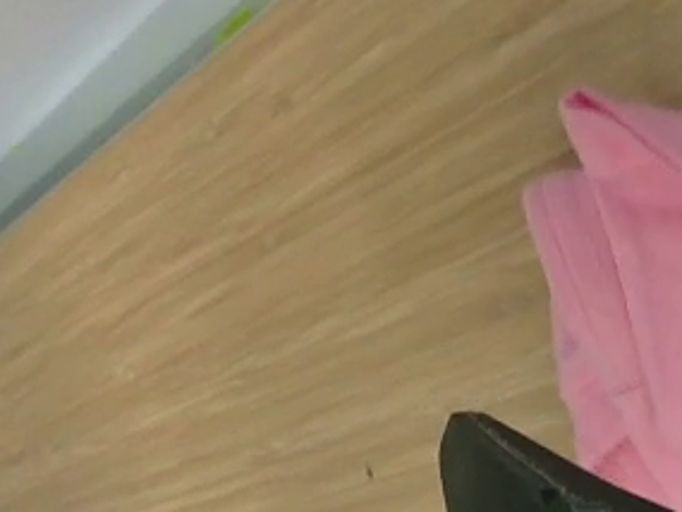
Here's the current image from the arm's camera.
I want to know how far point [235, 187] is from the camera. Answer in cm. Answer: 33.5cm.
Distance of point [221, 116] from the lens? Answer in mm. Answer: 336mm.
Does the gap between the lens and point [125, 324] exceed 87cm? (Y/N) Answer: N.
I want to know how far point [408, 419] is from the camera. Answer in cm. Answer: 29.8cm.
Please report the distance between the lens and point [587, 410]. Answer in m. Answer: 0.252m.
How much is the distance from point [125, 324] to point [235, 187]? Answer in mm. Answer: 87mm.
